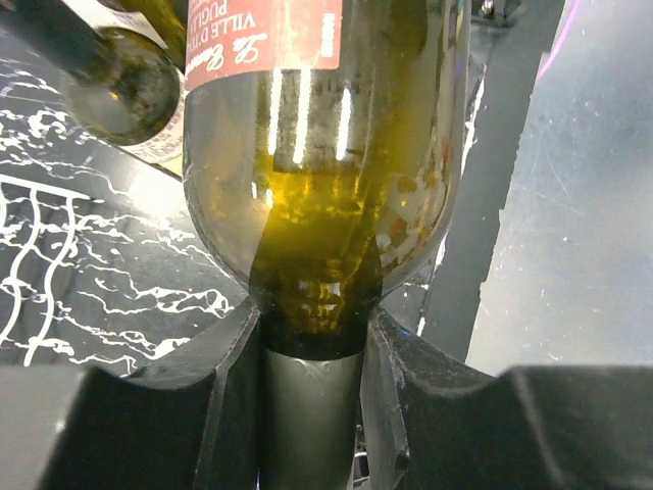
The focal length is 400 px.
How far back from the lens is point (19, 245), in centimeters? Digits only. 44.8
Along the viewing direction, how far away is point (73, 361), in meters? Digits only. 0.442
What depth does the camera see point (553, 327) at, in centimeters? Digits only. 42.6
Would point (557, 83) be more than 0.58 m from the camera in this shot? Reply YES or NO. NO
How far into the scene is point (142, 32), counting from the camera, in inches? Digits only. 11.4
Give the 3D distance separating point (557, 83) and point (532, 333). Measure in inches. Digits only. 10.8
